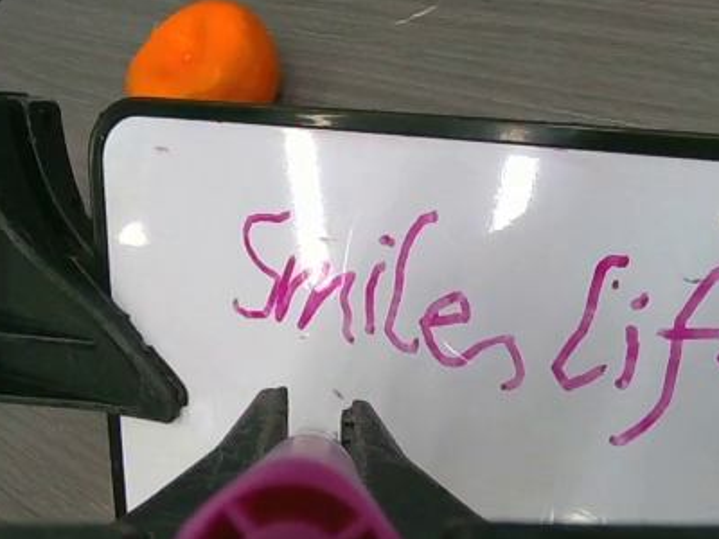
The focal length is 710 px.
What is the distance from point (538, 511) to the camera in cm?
19.1

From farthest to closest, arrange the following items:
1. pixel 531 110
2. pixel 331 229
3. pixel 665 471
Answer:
pixel 531 110
pixel 331 229
pixel 665 471

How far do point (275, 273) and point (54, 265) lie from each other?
77 mm

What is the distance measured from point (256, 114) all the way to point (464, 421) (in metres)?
0.10

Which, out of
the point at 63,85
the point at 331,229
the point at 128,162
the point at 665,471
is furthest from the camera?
the point at 63,85

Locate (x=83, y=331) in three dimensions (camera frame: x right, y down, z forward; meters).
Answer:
(-0.093, 0.021, 0.231)

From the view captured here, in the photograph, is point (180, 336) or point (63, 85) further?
point (63, 85)

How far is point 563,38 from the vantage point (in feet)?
1.20

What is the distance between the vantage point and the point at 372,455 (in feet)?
0.35

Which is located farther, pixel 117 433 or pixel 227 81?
pixel 227 81

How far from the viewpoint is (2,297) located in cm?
23.2

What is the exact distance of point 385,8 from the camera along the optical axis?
1.354 ft

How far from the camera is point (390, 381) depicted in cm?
20.1

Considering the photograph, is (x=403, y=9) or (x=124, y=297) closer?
(x=124, y=297)

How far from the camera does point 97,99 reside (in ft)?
1.53

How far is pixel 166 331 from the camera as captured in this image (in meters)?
0.23

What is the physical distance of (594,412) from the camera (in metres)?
0.18

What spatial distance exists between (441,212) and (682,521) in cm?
10.2

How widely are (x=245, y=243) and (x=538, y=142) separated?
8.9cm

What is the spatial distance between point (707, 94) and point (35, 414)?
1.230ft

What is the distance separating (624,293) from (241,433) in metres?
0.10

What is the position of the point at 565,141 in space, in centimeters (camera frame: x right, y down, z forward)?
(4.8, -3.0, 17.0)

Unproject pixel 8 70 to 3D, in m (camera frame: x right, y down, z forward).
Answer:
(-0.257, -0.145, 0.512)
